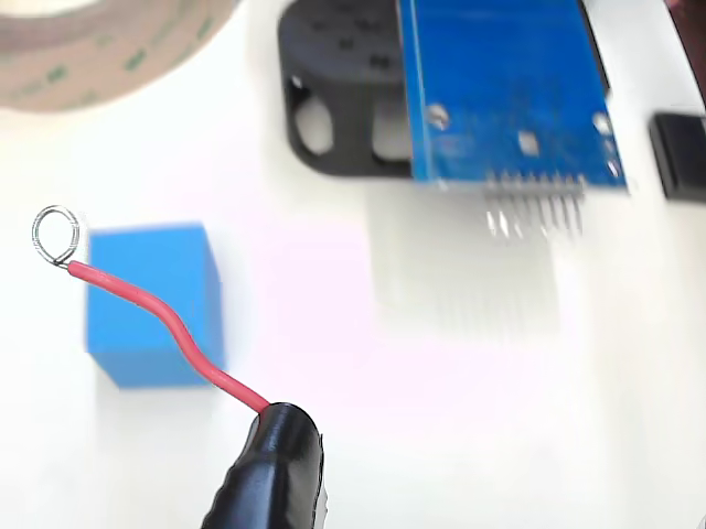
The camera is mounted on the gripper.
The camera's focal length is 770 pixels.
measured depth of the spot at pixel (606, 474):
310 mm
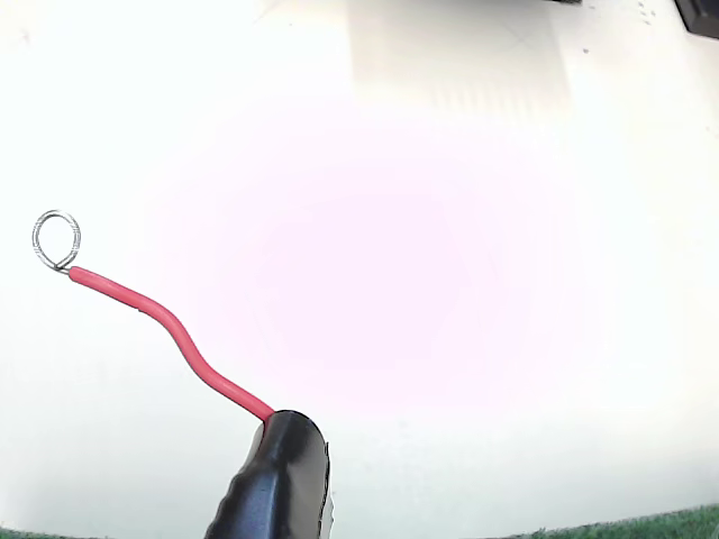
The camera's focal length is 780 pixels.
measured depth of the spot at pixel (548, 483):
223 mm
